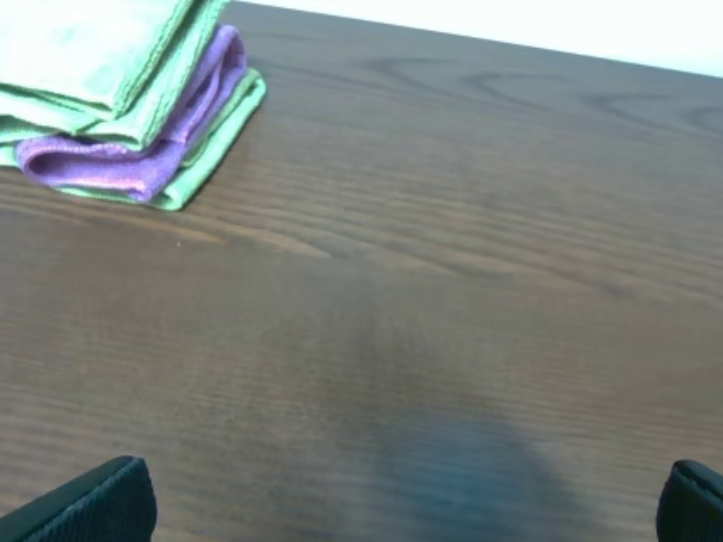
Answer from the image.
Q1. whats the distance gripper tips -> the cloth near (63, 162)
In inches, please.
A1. 11.4in

